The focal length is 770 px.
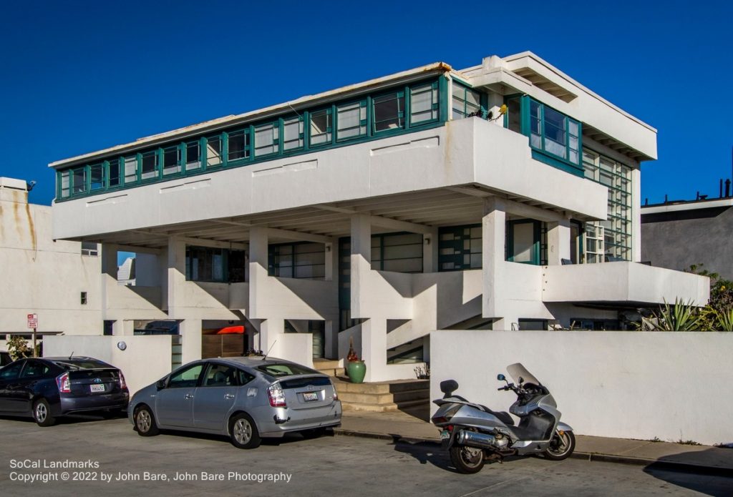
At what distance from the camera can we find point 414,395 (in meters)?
20.2

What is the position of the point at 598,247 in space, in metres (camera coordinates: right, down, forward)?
(7.45, -0.05, 24.70)

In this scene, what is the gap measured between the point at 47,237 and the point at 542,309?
21246 millimetres

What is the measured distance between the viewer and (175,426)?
1385cm

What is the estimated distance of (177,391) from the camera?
13.9 m

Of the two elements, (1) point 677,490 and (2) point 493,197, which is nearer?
(1) point 677,490

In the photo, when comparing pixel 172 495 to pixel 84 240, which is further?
pixel 84 240

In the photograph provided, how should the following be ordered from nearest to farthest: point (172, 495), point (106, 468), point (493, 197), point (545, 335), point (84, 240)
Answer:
1. point (172, 495)
2. point (106, 468)
3. point (545, 335)
4. point (493, 197)
5. point (84, 240)

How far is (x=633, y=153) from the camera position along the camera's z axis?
2695cm

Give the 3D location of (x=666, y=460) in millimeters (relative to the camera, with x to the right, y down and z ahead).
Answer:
(4285, 3034, 10984)

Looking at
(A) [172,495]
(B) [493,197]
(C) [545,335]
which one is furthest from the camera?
(B) [493,197]

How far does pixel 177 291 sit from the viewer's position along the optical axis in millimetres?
26656

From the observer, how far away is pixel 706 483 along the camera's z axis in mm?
9859

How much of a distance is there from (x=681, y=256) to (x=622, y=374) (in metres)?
19.0

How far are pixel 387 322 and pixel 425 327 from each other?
188 cm

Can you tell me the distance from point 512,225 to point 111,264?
1535 centimetres

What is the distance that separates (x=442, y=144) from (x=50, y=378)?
9860mm

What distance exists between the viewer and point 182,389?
13828mm

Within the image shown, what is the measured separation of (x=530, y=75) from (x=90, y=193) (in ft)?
50.9

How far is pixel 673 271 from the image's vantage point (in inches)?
854

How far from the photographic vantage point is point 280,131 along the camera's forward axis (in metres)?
21.4

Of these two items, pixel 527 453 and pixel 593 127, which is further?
pixel 593 127

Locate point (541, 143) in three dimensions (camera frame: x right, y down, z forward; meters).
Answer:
(4.56, -2.74, 20.05)
